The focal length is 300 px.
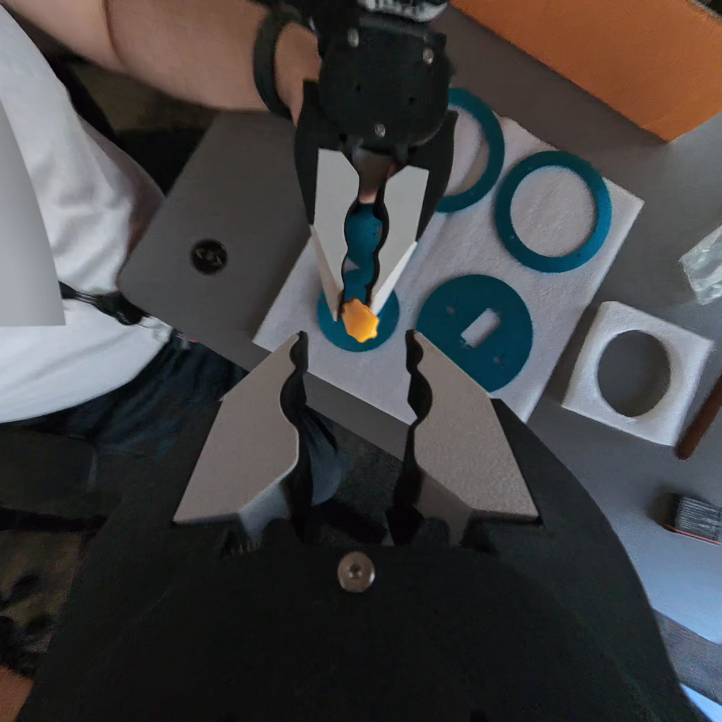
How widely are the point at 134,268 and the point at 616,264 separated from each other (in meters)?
0.482

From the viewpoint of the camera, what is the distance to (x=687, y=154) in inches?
12.32

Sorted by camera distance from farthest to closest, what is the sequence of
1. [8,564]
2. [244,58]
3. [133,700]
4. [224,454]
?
[8,564] → [244,58] → [224,454] → [133,700]

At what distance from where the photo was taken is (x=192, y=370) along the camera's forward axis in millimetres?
423

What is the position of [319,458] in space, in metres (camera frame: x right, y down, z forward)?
(-0.066, 0.156, 0.484)

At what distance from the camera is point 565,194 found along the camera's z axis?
306 mm

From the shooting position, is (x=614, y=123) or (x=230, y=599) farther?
(x=614, y=123)

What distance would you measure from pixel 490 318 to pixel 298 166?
22.4 cm

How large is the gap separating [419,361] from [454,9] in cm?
40.0

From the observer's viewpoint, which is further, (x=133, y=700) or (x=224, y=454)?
(x=224, y=454)

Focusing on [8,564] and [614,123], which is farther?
[8,564]

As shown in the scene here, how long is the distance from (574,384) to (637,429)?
3.10 inches

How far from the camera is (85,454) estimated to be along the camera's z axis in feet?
1.275

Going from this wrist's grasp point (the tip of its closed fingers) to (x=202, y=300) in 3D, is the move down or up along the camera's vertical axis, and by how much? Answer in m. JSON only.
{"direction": "up", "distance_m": 0.046}

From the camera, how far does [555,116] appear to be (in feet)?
1.004

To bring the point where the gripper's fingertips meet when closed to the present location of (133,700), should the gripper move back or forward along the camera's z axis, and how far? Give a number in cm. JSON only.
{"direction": "back", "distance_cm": 11.5}

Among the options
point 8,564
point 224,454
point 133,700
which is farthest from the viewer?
point 8,564

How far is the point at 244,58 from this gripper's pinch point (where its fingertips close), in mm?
274

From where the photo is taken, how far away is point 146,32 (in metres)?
0.257

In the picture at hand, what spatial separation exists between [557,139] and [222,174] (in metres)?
0.336

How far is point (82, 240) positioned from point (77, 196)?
0.118 ft

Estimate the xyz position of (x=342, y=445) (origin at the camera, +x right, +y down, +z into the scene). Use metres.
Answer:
(-0.064, 0.285, 1.022)

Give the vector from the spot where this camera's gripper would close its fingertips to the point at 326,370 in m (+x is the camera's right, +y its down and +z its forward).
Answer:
(-0.032, 0.022, 0.146)

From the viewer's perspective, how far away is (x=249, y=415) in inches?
3.43

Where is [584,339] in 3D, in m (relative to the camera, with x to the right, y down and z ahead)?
(0.234, -0.023, 0.316)

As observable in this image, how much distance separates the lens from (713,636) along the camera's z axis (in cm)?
33.5

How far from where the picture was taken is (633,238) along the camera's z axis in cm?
31.3
